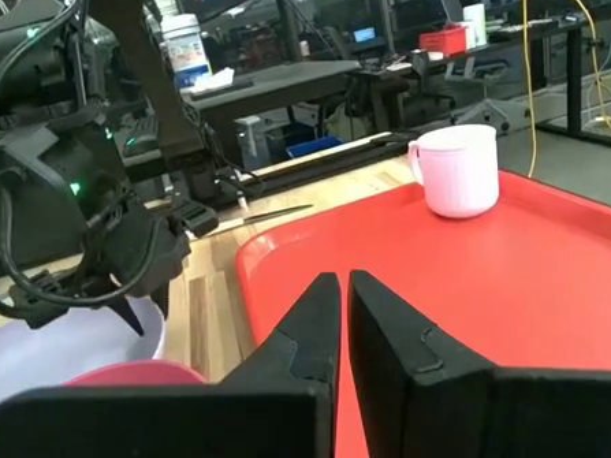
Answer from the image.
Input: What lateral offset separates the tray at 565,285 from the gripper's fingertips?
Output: About 21.1 cm right, I think.
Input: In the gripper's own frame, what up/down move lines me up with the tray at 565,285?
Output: You'd move 12.9 cm down.
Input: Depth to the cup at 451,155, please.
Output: Close to 47.8 cm.
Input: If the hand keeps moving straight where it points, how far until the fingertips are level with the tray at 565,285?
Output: Approximately 22.8 cm.
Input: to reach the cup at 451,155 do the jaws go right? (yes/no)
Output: Yes.
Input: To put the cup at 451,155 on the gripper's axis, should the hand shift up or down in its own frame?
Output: It's down in the gripper's frame.
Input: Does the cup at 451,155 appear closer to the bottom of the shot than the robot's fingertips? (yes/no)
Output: No.
